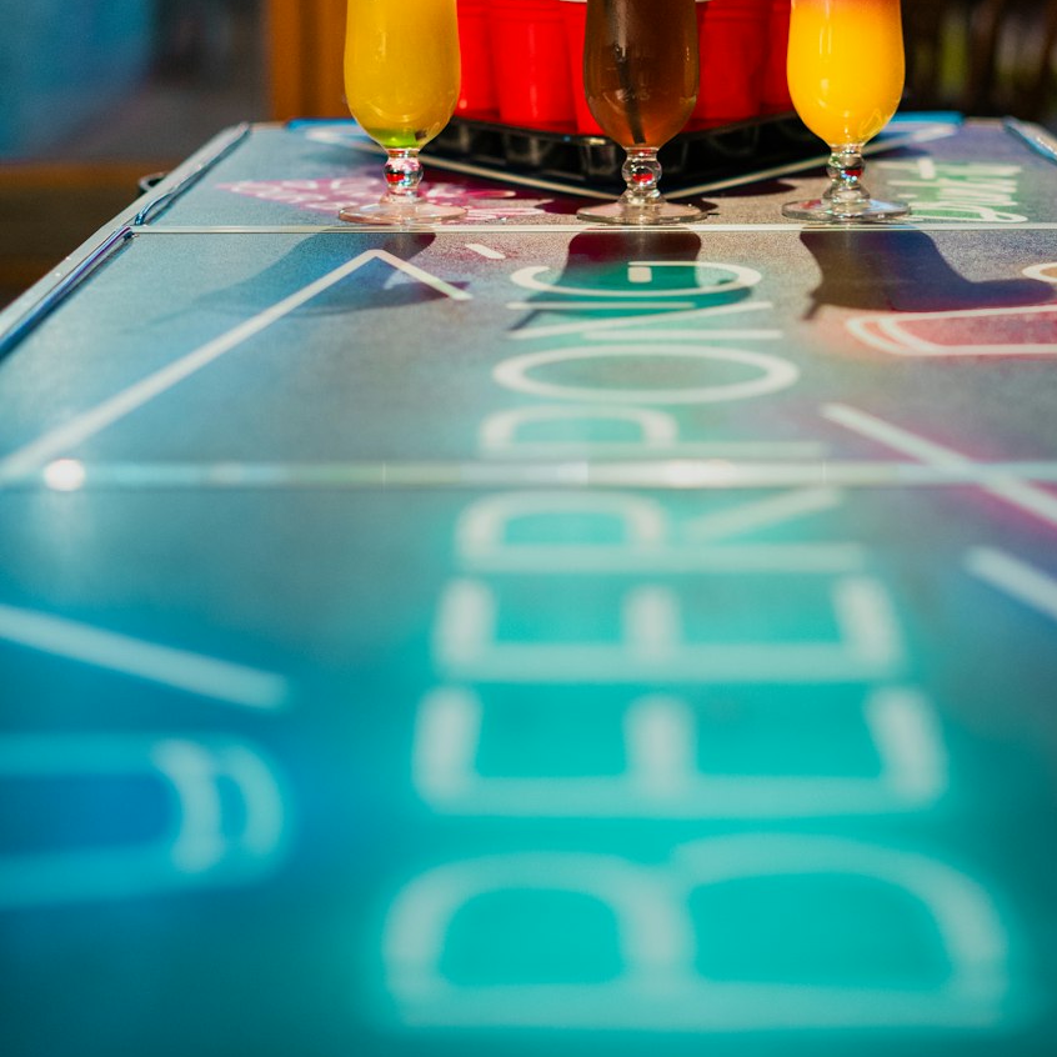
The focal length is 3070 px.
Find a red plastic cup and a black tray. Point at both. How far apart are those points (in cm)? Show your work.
Red plastic cup: pixel (529, 50), depth ≈ 179.3 cm
Black tray: pixel (606, 158), depth ≈ 178.8 cm
Offset in the image plane ≈ 7.7 cm
Depth offset = 179.3 - 178.8 = 0.5 cm
Straight-line distance = sqrt(offset in the image plane^2 + depth offset^2) = sqrt(7.7^2 + 0.5^2) = 7.7 cm
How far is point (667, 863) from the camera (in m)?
1.042
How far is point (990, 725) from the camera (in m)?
1.080
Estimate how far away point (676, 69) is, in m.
1.650
